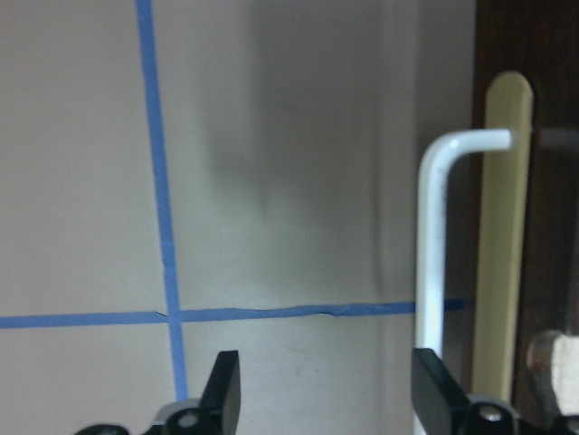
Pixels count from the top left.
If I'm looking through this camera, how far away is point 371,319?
34.2 cm.

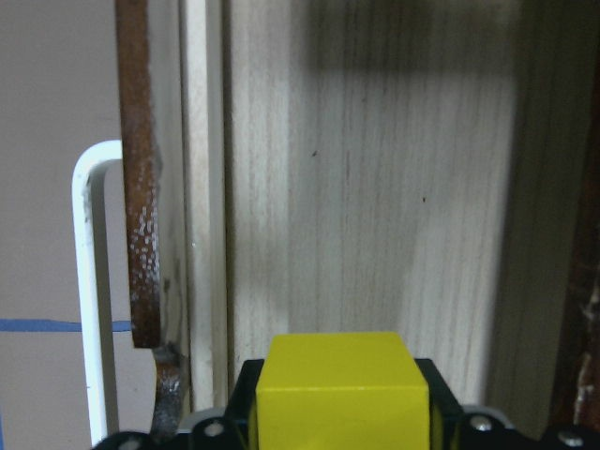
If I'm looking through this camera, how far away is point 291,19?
18.6 cm.

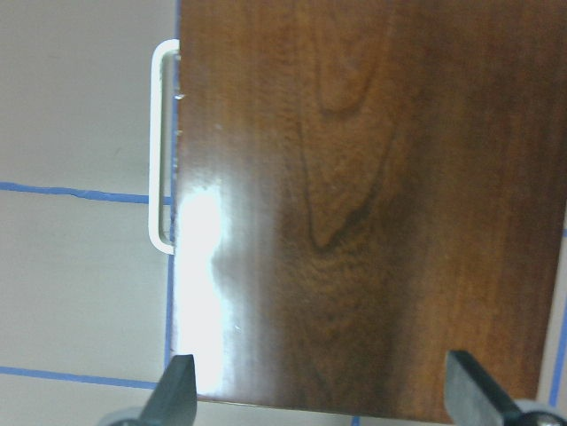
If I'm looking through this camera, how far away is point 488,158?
26.6 cm.

